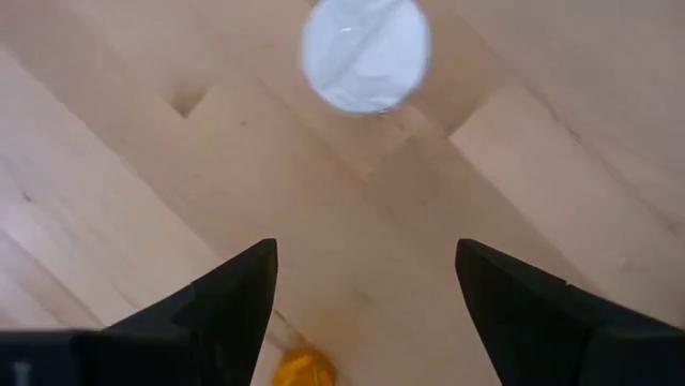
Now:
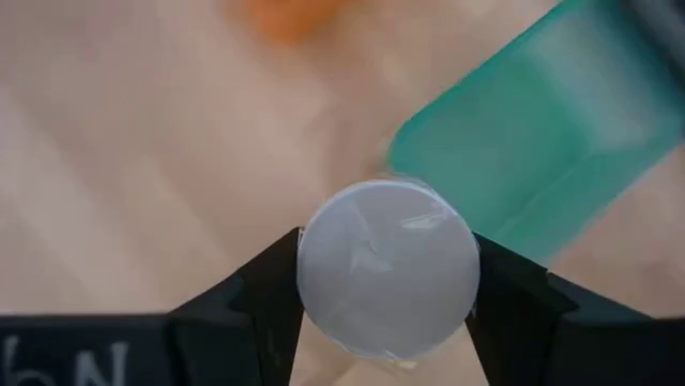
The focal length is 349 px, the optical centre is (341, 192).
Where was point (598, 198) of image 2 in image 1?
out of view
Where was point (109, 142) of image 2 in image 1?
out of view
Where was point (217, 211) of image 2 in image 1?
out of view
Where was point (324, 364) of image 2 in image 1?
[438, 103]
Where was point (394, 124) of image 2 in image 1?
out of view
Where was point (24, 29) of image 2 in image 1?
out of view
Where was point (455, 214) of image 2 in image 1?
moved
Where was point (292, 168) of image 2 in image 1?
out of view
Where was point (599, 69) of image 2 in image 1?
out of view
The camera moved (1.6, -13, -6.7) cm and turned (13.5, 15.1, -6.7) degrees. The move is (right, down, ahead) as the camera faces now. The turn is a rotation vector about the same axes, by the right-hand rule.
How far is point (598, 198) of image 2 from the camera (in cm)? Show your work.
In image 1: out of view, so can't triangulate
Depth: about 30.5 cm
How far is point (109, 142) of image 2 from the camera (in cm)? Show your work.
In image 1: out of view, so can't triangulate
Depth: about 26.2 cm
